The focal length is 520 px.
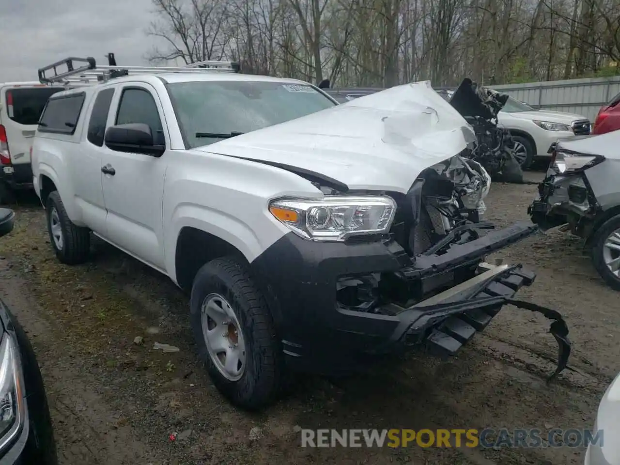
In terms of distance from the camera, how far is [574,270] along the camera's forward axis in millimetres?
5207

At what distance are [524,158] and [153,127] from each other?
9.20 m

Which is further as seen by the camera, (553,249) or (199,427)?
(553,249)

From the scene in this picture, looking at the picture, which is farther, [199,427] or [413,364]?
[413,364]

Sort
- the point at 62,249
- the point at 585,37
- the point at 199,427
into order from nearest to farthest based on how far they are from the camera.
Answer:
the point at 199,427, the point at 62,249, the point at 585,37

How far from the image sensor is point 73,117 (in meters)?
5.22

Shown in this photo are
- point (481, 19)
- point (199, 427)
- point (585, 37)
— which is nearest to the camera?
point (199, 427)

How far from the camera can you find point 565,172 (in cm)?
502

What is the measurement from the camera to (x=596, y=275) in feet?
16.5

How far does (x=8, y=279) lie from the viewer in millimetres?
5480

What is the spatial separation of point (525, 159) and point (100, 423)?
10145 millimetres

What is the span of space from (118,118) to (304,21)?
91.6 feet

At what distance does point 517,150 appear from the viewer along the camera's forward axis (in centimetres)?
1095

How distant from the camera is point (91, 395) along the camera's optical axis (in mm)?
3293

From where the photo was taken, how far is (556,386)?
10.7ft

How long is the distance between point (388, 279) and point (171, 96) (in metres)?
2.13

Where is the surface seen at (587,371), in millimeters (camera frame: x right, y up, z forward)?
(1833, -917, 3404)

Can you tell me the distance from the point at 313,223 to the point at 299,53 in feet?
102

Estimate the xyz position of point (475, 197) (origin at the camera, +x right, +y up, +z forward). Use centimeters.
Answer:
(112, 23, 348)

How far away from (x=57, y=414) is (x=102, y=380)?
1.27 feet

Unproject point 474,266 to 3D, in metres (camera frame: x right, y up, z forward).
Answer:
(1.00, -0.20, 3.12)

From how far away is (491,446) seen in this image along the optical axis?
2756mm

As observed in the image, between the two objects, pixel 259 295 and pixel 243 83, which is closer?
pixel 259 295
